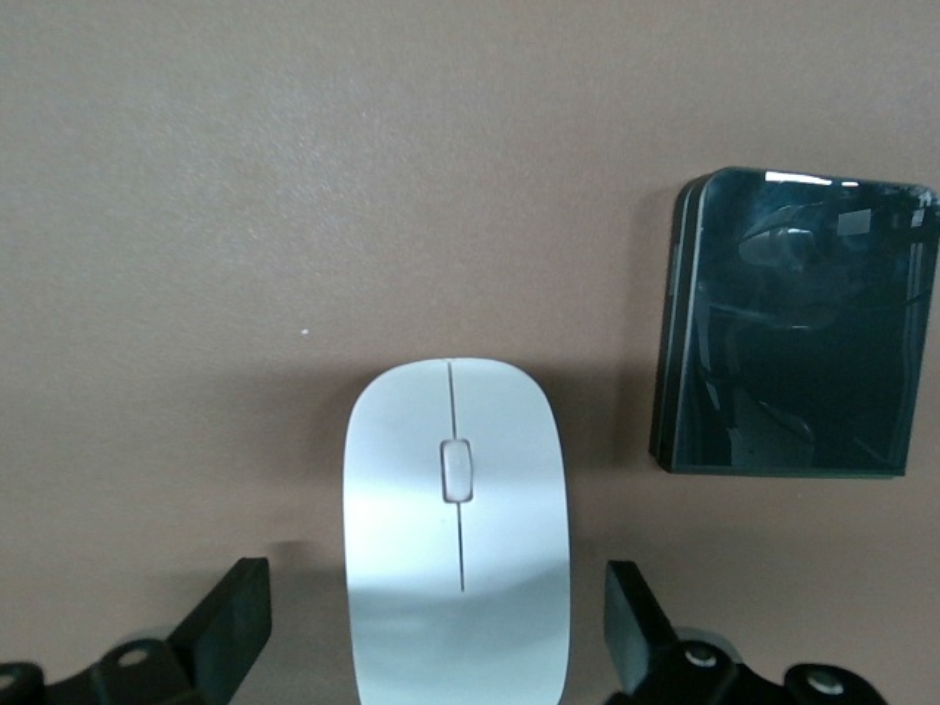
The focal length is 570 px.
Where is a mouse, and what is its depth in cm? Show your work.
Location: (456, 498)
Edge pixels: (344, 531), (567, 531)
Size in the image = 567 - 344 = 223 px
Actual size ≈ 5.8 cm
Depth = focal length × actual size / size in the image = 570 × 5.8 / 223 = 14.8 cm
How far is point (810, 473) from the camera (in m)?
0.162
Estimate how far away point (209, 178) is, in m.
0.147
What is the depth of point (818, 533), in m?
0.180
